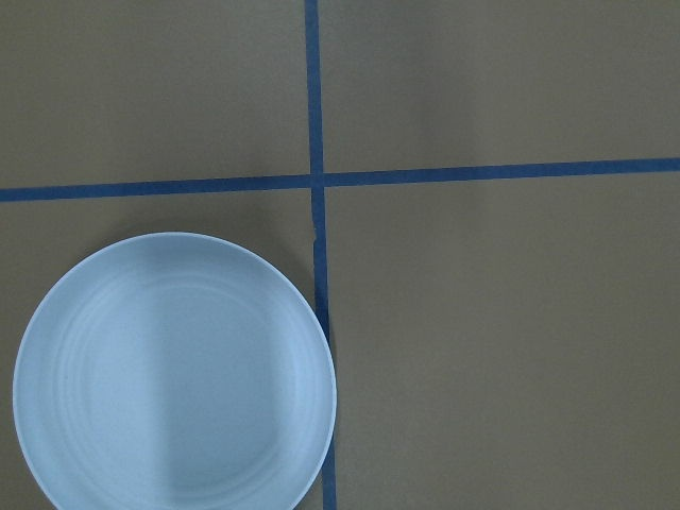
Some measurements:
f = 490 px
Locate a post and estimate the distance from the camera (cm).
The camera can't see the post from here.
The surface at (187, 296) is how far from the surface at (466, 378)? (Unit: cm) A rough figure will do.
Around 22 cm.
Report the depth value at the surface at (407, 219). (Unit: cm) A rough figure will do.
It's 37 cm away.
